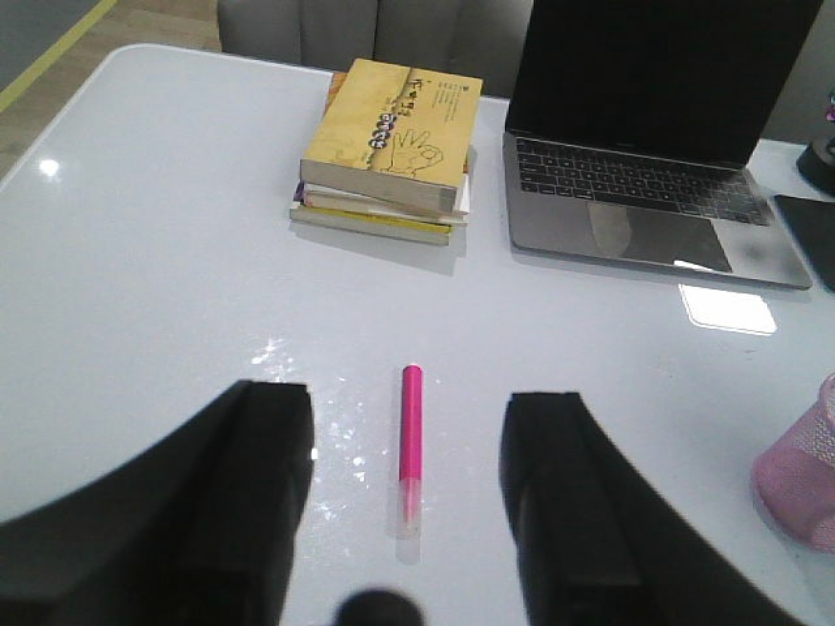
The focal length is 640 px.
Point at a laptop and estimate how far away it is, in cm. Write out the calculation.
Location: (642, 101)
Endpoints: (504, 134), (755, 142)
Size in pixels = sqrt((755 - 504)^2 + (142 - 134)^2) = 251 px
Real size ≈ 29.8 cm
Distance = focal length * real size / size in pixels = 640 * 29.8 / 251 = 76.0 cm
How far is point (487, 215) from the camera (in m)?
0.66
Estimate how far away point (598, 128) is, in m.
0.76
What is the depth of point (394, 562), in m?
0.40
